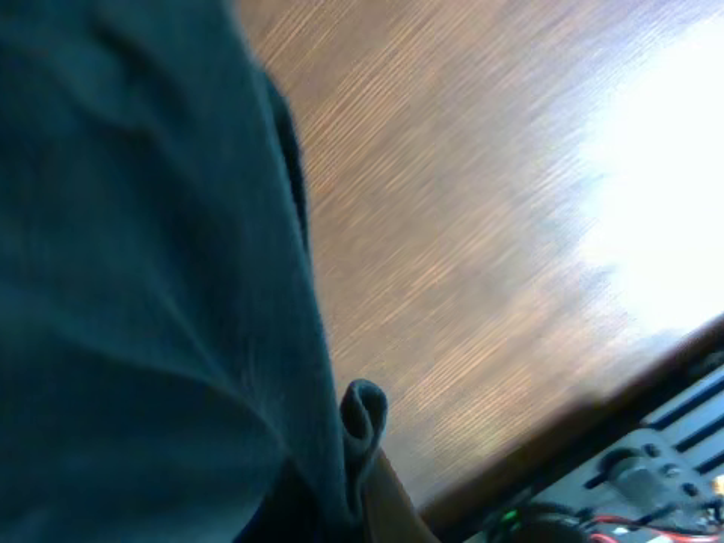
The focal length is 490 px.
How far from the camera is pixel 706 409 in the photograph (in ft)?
0.943

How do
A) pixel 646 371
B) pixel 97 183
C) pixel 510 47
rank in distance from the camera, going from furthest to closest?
1. pixel 646 371
2. pixel 97 183
3. pixel 510 47

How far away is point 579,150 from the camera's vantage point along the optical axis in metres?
0.270

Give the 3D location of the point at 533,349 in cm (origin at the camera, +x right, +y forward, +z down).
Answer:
(10.4, 30.5, 4.8)

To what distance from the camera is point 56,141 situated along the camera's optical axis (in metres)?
0.274

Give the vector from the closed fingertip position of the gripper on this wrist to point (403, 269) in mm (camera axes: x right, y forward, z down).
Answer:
(30, 203, -36)

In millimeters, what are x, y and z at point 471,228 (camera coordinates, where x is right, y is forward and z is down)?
(63, 287, -25)

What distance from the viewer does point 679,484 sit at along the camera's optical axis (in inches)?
11.42

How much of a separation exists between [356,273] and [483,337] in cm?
8.7

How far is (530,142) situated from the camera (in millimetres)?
271

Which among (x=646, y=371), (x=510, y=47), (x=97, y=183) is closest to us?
(x=510, y=47)

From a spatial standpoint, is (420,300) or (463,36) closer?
(463,36)

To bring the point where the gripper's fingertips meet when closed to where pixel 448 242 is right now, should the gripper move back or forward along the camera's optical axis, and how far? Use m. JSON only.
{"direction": "forward", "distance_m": 0.195}

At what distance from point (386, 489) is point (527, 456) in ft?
0.970

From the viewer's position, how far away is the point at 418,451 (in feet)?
1.094

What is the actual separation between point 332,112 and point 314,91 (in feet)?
0.050

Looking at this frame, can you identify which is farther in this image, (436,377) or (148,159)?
(436,377)

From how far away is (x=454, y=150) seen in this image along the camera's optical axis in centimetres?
27.5

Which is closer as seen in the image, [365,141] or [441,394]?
[365,141]

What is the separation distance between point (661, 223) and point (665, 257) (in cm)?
2.0

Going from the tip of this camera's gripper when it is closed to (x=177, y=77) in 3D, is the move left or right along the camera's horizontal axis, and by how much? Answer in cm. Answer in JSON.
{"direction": "left", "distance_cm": 9.7}

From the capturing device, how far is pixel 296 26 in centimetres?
26.2

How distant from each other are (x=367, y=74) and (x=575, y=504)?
0.913 ft

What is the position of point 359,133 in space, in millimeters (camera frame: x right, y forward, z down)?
(-2, 276, -78)

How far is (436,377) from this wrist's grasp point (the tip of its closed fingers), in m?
0.230

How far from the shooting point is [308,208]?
0.291 metres

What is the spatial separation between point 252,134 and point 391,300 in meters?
0.128
